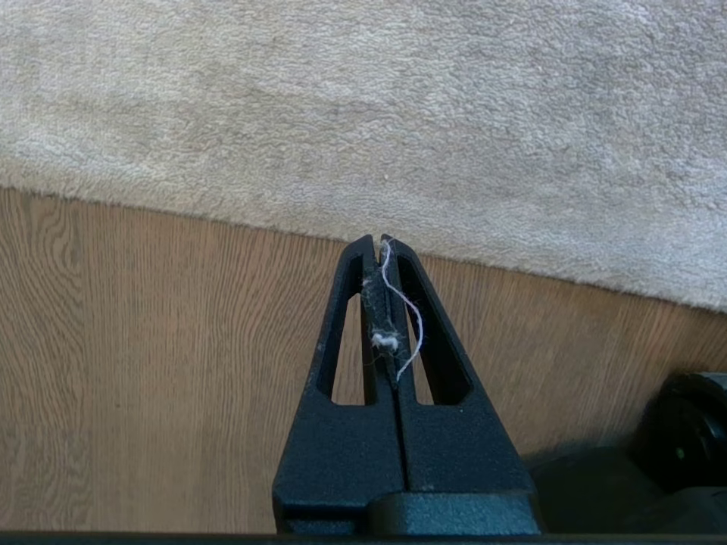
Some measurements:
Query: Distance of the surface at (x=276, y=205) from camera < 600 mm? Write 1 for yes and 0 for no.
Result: 1
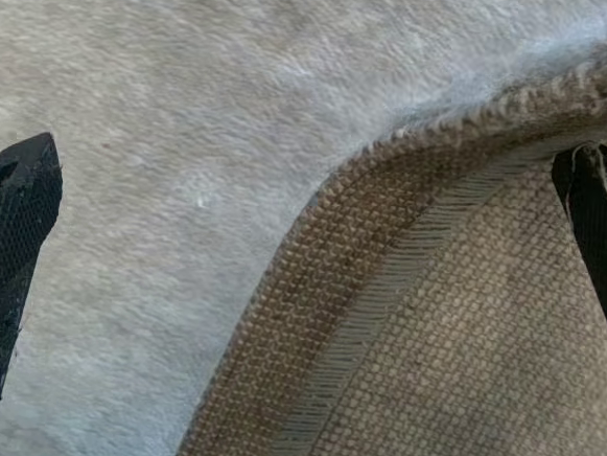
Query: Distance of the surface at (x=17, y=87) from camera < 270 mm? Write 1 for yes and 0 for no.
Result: 0
